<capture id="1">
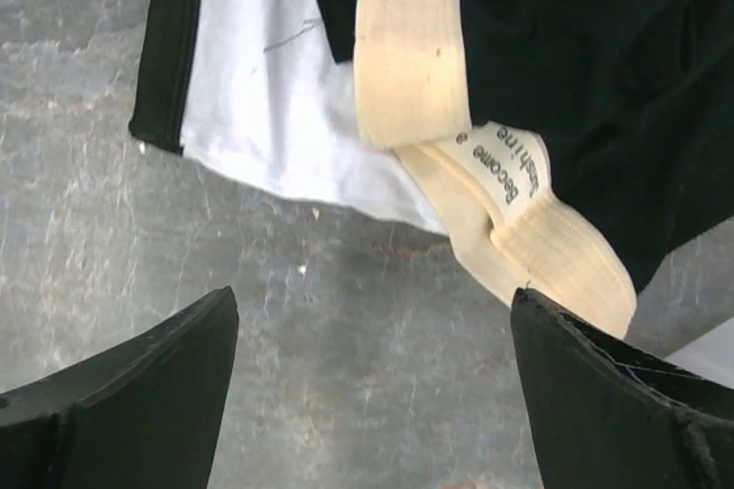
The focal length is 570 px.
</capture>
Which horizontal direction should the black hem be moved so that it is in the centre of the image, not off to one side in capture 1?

right

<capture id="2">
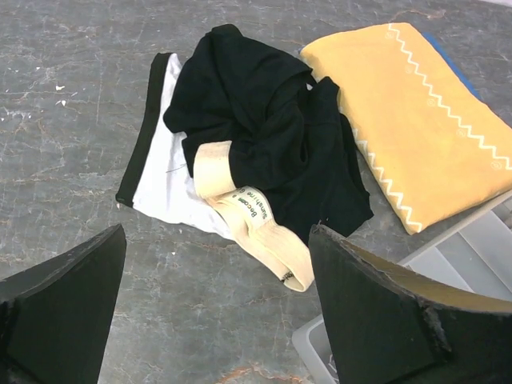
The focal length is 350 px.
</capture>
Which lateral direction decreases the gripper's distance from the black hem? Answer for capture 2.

left

